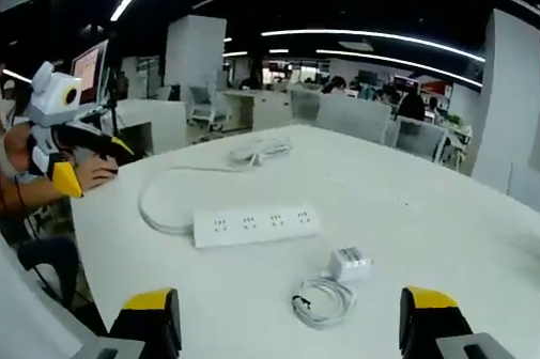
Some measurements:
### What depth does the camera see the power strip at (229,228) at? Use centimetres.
~32.7 centimetres.

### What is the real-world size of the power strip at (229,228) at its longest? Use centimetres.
~19.8 centimetres.

